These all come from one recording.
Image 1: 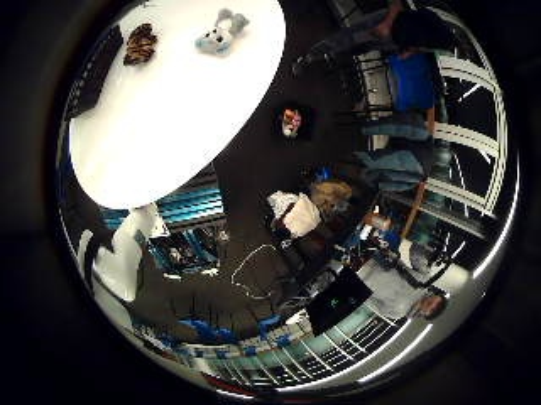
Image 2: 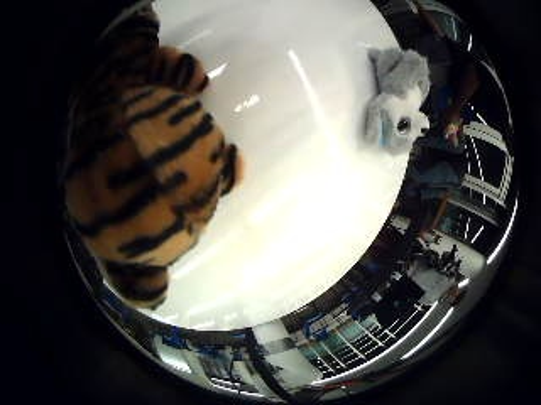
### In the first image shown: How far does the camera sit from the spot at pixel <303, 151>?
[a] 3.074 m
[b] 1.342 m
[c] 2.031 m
b

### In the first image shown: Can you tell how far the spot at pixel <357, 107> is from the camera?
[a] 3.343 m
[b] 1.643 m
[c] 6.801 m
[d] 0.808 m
b

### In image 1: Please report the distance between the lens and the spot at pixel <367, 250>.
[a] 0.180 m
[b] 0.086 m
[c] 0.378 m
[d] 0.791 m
d

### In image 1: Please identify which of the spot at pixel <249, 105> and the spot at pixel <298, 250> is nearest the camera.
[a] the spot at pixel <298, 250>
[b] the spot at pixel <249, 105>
b

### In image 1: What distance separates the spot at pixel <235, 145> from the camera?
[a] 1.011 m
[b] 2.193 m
a

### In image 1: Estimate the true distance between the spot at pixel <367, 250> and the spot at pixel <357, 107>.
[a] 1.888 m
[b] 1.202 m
a

